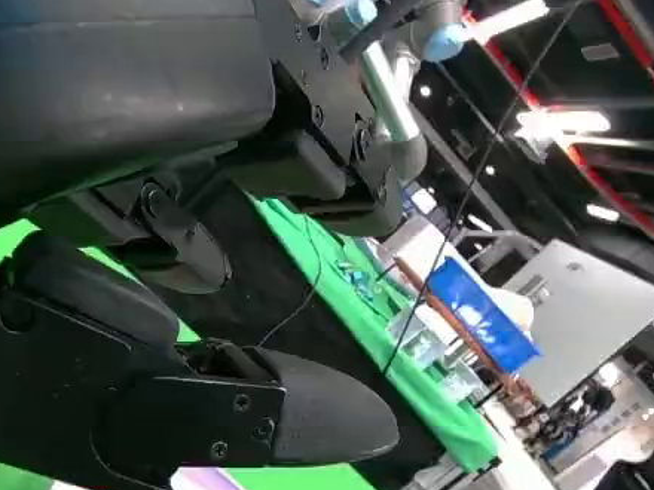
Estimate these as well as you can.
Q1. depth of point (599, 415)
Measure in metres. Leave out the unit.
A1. 5.90

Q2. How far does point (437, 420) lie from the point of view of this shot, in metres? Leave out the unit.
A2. 0.97

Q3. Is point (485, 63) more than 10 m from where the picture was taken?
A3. no

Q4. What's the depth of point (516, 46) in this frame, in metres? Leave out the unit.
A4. 5.35

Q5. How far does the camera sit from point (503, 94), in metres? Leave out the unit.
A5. 5.77

